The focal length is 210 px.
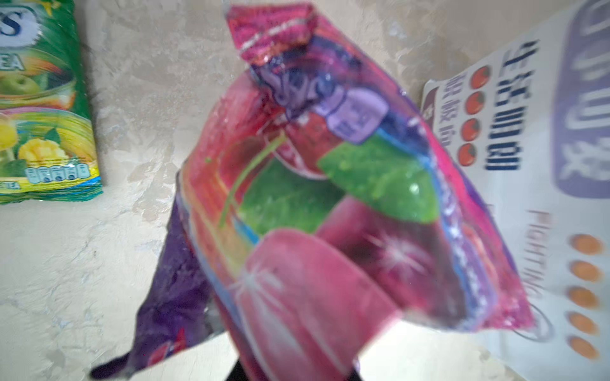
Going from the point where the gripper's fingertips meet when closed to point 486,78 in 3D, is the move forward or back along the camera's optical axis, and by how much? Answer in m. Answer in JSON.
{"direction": "forward", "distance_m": 0.047}

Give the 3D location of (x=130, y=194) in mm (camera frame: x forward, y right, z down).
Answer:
(205, -156, 9)

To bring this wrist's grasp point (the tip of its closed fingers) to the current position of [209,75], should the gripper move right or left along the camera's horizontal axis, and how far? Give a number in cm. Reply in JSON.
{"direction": "left", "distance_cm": 7.9}

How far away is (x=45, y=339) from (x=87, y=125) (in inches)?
7.83

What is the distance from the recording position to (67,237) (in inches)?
7.92

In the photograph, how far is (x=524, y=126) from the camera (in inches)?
4.56

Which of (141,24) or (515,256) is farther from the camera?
(141,24)

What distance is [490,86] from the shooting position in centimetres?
13.7

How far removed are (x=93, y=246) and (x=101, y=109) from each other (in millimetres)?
122

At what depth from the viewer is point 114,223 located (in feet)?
0.672

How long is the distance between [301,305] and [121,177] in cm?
22.7

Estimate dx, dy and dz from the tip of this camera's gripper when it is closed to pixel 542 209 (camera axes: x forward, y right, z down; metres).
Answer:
(0.013, 0.127, -0.039)

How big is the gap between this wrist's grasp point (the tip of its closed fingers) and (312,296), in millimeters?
50

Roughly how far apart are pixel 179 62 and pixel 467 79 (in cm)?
24.3

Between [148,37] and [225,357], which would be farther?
[225,357]

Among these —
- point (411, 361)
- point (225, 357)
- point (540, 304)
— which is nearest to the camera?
point (540, 304)

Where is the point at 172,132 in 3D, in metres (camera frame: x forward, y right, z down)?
(0.205, -0.116, -0.047)

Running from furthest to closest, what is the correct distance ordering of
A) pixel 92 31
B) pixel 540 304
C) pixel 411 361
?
pixel 411 361 > pixel 92 31 > pixel 540 304

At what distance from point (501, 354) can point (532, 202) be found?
90 mm

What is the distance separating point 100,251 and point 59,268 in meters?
0.039

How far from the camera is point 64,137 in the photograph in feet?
0.582

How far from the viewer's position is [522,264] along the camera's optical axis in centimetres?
11.5

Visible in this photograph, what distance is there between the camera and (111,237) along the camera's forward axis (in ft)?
0.674

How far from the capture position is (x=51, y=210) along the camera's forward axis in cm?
19.8

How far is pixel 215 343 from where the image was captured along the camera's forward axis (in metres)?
0.223

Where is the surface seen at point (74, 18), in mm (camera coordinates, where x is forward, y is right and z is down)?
(180, -185, -132)

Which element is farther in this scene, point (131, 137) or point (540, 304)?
point (131, 137)
